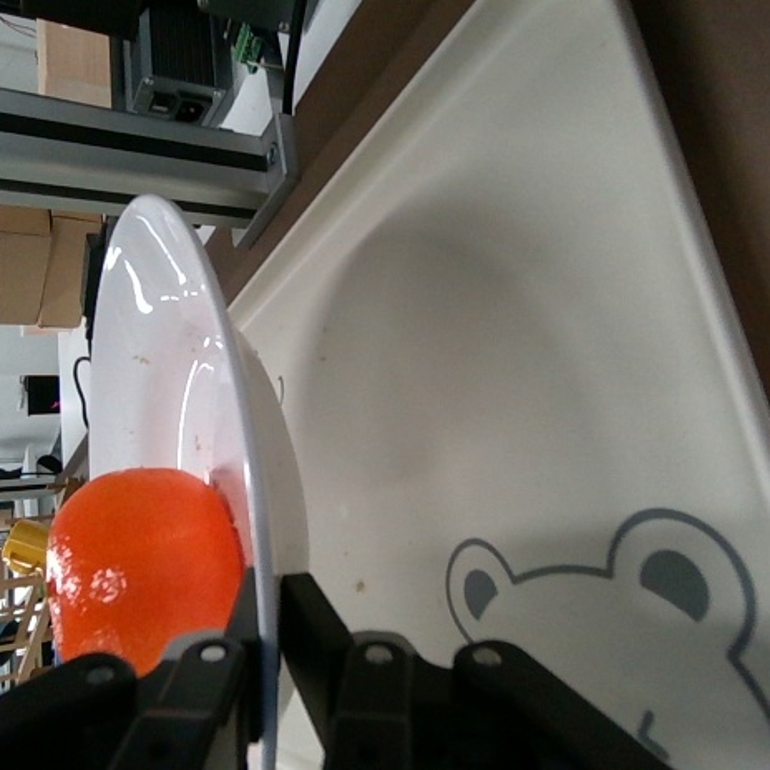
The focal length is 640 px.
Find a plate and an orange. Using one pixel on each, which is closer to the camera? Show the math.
Plate: at (183, 397), depth: about 26.1 cm
Orange: at (146, 561), depth: about 19.5 cm
Comparison: 19.5 < 26.1
Closer to the camera: orange
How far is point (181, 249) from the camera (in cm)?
20.4
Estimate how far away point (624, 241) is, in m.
0.16
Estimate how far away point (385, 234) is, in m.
0.26
